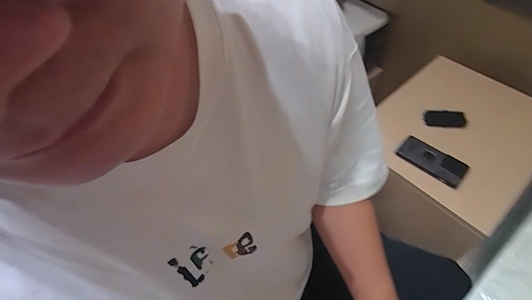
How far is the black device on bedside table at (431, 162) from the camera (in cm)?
80.4
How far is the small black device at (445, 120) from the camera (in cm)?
89.3
